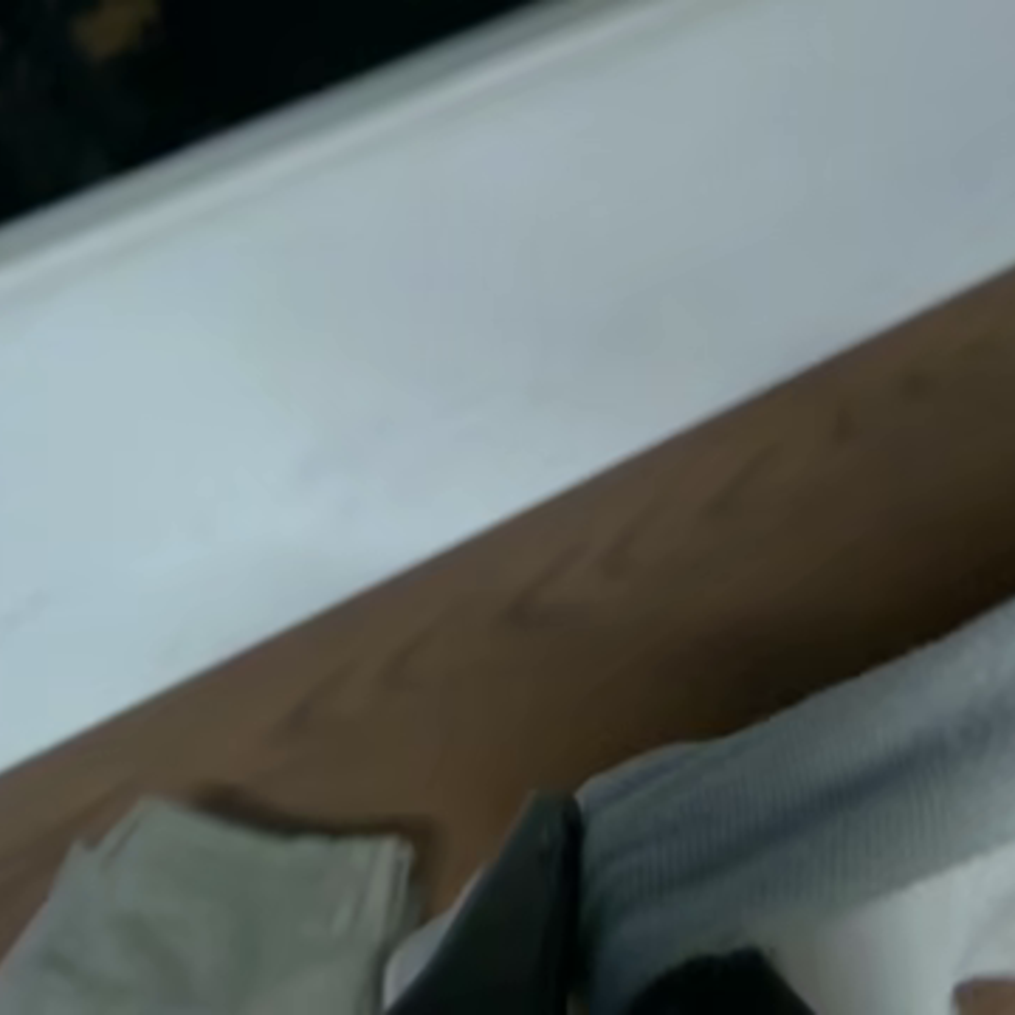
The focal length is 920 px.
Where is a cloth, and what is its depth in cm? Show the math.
Position in the image: (210, 917)
Edge pixels: (43, 907), (410, 907)
Size in the image = 410 - 43 = 367 px
Physical size ≈ 22.0 cm
Depth = focal length × physical size / size in the image = 920 × 22.0 / 367 = 55.1 cm
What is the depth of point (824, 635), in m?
0.689
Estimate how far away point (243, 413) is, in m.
0.666
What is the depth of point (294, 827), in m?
0.675
